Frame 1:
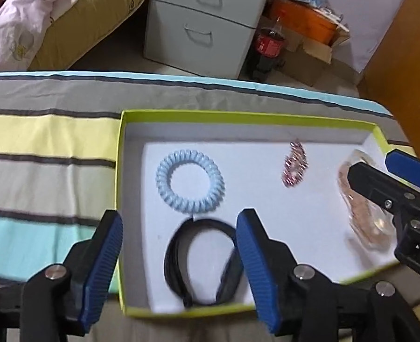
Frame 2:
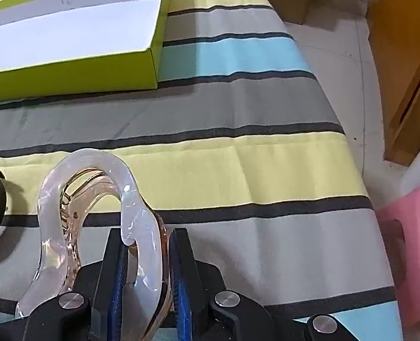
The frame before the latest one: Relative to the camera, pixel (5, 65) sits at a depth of 362 mm.
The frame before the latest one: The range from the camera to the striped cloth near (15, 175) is 190 mm.
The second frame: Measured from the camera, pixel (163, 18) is 245 mm away.
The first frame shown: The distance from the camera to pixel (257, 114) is 244 mm.
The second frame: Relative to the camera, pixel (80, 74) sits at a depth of 197 mm.
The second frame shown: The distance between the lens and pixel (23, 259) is 145 mm.
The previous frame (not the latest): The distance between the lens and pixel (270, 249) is 95 mm.
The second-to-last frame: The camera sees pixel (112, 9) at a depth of 687 mm.
